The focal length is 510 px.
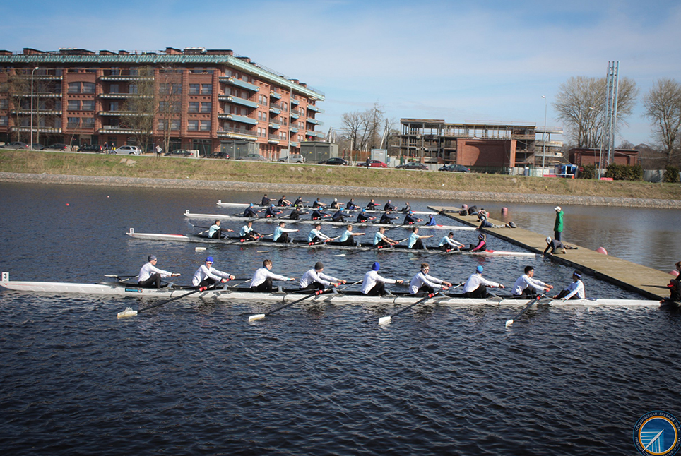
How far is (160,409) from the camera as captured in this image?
11670 millimetres

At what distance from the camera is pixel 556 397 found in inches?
518

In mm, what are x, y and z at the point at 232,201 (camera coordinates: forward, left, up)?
(58697, 12359, 3027)

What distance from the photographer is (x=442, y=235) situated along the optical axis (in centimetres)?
4139

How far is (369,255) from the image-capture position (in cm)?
3114

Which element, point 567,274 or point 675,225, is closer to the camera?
point 567,274

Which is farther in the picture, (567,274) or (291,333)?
(567,274)

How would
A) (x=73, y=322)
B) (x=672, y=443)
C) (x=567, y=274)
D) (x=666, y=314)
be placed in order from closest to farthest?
(x=672, y=443) < (x=73, y=322) < (x=666, y=314) < (x=567, y=274)

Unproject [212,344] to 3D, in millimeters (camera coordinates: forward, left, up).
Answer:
(15483, 3892, -3552)

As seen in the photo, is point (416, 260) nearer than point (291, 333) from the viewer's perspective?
No

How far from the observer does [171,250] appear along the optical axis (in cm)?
2966

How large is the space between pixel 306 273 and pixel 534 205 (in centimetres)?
5923

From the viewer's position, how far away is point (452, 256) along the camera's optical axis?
104 feet

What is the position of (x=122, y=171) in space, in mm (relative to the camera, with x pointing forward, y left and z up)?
(76151, 32482, 8461)

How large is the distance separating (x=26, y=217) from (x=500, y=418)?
125 ft

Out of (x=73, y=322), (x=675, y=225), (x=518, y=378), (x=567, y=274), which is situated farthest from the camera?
(x=675, y=225)

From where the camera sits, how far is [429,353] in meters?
15.6

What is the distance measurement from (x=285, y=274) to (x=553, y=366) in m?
13.3

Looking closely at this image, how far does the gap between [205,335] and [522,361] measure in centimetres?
978

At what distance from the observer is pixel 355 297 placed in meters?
20.5

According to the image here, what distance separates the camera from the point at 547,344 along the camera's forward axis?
16.9 meters

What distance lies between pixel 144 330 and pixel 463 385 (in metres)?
10.1

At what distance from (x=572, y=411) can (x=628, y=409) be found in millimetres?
1432
